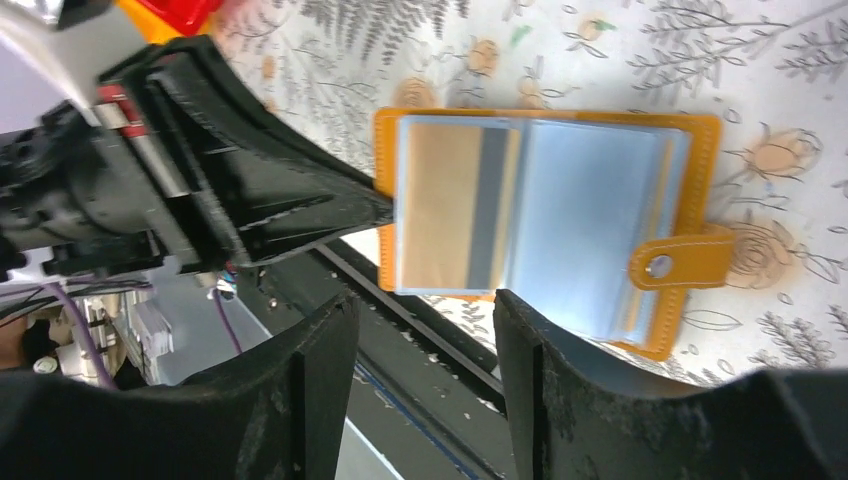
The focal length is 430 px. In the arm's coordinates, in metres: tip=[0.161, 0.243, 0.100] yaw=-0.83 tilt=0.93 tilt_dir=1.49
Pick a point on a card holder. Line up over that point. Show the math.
Card holder: pixel (585, 214)
Where the gripper would land: (541, 251)
Offset right in the image ≈ 0.020 m
Offset up in the image ≈ 0.020 m
Image right, in the arm's axes = (cos(yaw), sin(yaw)) = (cos(-0.83), sin(-0.83)) = (0.675, -0.738)
Image up, in the arm's axes = (-sin(yaw), cos(yaw)) = (0.738, 0.675)
Move = offset right × image right + offset up × image up = 0.020 × (0.675, -0.738) + 0.020 × (0.738, 0.675) = (0.028, -0.001) m
Goal = tip + move = (0.161, 0.243) + (0.028, -0.001) = (0.189, 0.242) m
Length of the move = √(0.028² + (-0.001)²) = 0.028 m
Lined up already (within 0.02 m)? 0.028 ≥ 0.02, so no
